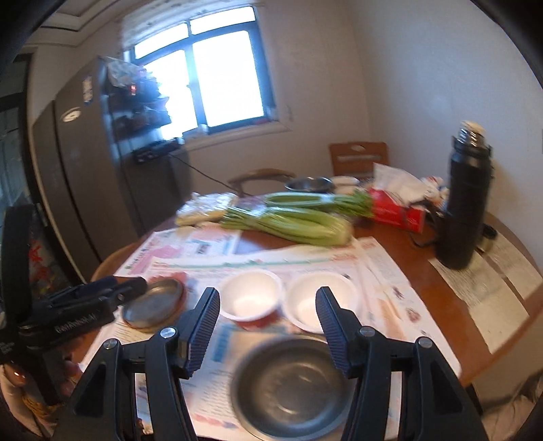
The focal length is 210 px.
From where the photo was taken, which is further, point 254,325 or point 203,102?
point 203,102

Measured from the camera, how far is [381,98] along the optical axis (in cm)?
99.1

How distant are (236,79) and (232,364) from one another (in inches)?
66.67

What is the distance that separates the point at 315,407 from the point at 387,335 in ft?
0.482

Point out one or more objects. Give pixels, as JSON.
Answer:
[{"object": "black flask", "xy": [467, 200]}]

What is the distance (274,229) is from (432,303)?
15.71 inches

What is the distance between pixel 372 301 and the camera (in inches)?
12.03

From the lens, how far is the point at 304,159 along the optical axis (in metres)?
1.433

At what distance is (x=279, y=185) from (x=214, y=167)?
1.666ft

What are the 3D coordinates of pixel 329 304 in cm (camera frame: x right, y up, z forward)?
(3.0, -3.4, 9.9)

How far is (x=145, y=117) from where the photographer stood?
0.861 meters

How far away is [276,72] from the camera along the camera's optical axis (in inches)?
44.30

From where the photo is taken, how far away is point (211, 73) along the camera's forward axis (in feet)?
3.887

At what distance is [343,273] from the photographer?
1.240 feet

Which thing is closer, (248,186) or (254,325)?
(254,325)

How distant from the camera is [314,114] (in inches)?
50.08

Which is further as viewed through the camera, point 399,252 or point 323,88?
point 323,88

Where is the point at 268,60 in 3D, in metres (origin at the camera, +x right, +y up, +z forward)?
(-0.005, 1.239, 1.067)
